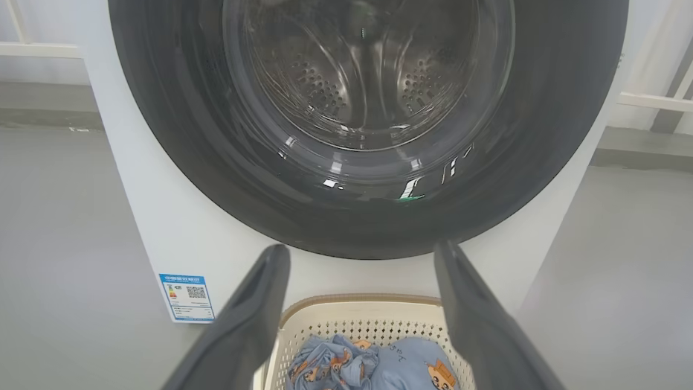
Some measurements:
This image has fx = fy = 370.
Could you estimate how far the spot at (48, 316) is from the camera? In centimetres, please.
62.3 centimetres
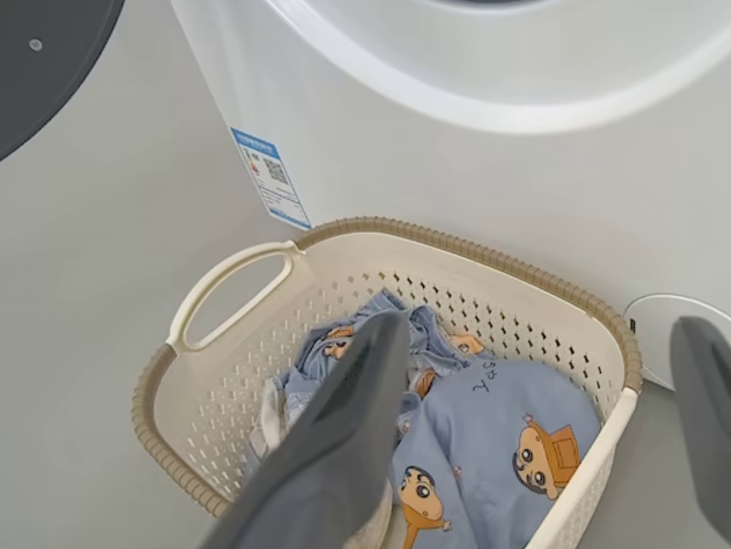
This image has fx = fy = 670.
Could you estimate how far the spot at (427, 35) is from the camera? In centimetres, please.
41.8 centimetres
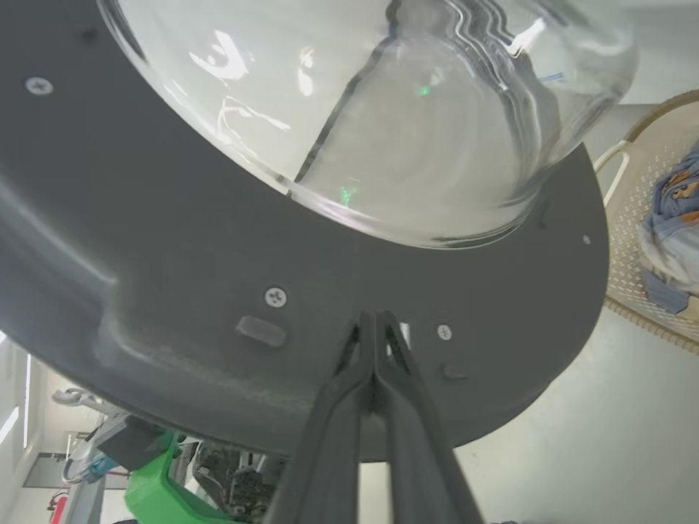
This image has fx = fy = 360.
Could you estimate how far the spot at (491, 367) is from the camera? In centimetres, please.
14.1 centimetres
